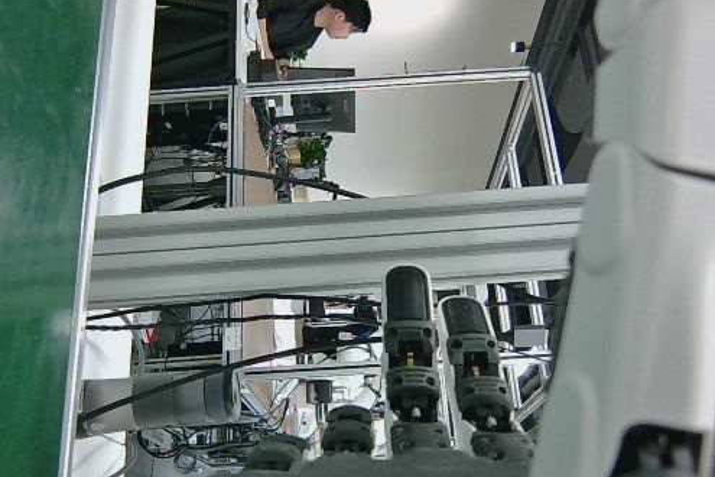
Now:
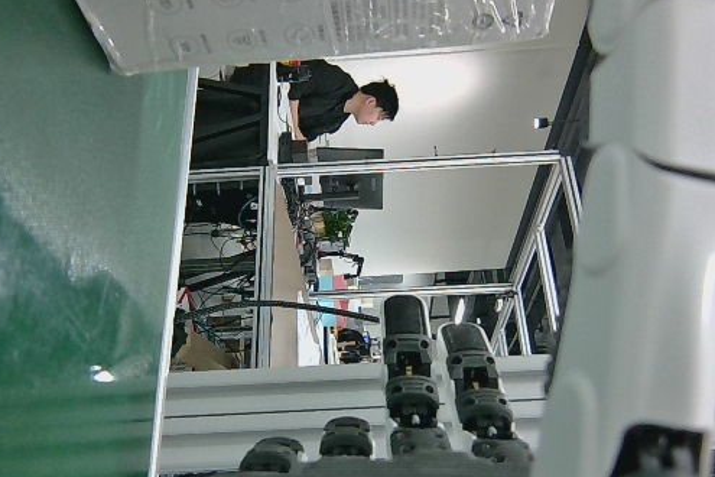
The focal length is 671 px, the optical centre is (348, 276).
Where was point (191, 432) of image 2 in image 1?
[136, 270]
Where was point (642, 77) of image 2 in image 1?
on the gripper
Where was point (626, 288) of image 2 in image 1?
on the gripper
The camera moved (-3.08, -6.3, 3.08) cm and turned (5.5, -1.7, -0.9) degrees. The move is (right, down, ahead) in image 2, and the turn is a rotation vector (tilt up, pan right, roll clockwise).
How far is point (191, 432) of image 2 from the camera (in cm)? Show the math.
Same point in image 1: (136, 270)
Lens distortion: small
With the camera's turn undone = (136, 270) rotated by (-5.5, 1.7, 0.9) degrees = (157, 331)
Disparity in y = 331 - 432 = -101 px
Pixels from centre = 331 - 276 = 55 px
Depth = (focal length × move down - pixels from centre × move ahead) / disparity = (671 × (-6.3) - 55 × 3.08) / (-101) = (-4227.3 - 169.4) / (-101) = -4396.7 / (-101) = 43.5 cm
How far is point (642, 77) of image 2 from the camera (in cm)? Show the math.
Same point in image 1: it moves with the camera, so can't triangulate
Estimated depth ≈ 7.1 cm
